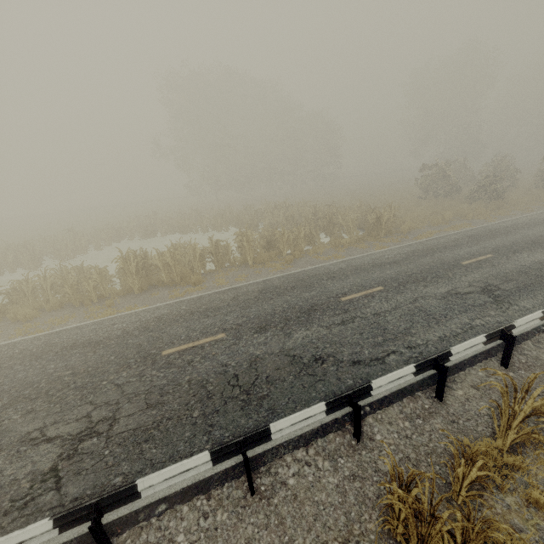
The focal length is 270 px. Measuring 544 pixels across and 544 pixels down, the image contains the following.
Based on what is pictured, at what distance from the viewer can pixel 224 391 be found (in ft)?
19.9

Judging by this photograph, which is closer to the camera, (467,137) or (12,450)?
(12,450)

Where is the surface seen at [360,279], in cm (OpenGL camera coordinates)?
(351, -29, -1075)

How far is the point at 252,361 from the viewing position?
685 cm

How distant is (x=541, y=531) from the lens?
3572 millimetres

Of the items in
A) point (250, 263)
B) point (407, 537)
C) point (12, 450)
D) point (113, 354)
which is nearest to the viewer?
point (407, 537)

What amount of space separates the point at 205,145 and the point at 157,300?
30.3 meters

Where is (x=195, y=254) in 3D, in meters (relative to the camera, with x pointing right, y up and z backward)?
(-3.77, 0.86, -13.48)

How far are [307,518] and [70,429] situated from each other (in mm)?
4857

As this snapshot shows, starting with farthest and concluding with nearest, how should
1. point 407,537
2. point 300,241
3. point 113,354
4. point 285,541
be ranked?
1. point 300,241
2. point 113,354
3. point 285,541
4. point 407,537

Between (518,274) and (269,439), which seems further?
(518,274)

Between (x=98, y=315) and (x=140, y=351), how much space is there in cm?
348

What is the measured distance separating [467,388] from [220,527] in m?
5.35

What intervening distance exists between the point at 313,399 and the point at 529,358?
17.3ft

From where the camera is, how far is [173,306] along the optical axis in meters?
10.3

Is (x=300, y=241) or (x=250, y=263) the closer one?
(x=250, y=263)

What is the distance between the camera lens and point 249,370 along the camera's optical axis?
6.59m

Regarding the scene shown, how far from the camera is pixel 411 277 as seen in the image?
10398mm

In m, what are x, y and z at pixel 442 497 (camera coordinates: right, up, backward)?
(1.71, -2.26, -2.72)

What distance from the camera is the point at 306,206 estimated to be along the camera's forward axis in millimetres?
24031

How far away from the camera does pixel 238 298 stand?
10.3 metres

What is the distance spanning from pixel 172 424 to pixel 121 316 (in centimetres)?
604
